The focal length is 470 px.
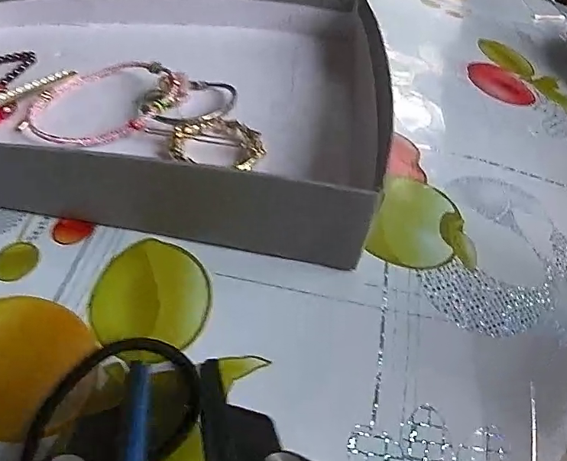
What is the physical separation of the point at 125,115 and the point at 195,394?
0.148 meters

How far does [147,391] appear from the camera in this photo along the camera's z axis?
10.1cm

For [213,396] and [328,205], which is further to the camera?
[328,205]

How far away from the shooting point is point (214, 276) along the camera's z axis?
16.1 centimetres

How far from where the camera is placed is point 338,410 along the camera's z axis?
5.21 inches

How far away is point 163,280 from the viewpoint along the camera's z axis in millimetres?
157

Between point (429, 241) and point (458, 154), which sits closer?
point (429, 241)

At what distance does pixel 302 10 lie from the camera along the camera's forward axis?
28.2 cm

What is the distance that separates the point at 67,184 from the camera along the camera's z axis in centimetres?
15.4

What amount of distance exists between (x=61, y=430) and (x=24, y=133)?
15.5 cm

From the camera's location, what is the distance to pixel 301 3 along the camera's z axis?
10.98 inches

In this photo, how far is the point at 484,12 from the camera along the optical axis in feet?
1.300

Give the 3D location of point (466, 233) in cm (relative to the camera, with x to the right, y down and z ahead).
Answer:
(7.8, 0.0, 18.9)

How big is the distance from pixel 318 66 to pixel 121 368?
0.663ft

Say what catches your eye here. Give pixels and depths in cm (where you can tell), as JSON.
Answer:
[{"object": "thin black ring", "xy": [98, 358]}, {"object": "grey tray", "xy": [98, 197], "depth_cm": 15.8}]

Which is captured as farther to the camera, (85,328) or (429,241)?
(429,241)

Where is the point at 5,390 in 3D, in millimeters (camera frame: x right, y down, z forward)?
(-84, 50, 121)

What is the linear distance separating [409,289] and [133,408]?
0.108 meters
